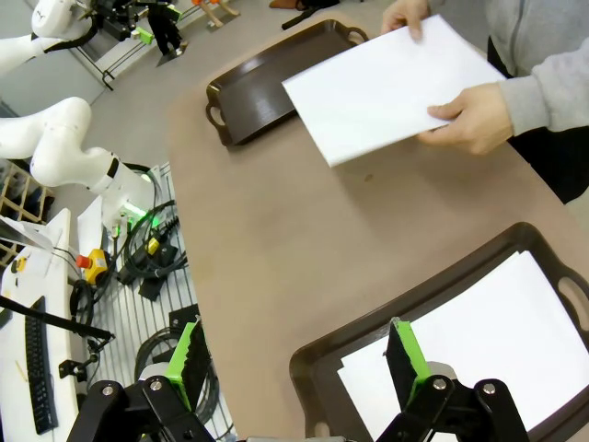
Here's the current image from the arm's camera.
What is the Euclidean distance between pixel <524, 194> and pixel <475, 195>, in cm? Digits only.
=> 8
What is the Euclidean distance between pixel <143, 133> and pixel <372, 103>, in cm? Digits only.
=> 264
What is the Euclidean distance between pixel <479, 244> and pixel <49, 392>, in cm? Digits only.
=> 106
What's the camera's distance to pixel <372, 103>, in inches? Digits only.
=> 16
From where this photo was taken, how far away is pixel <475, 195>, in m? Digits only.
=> 0.46
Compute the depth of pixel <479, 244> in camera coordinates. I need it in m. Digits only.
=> 0.42
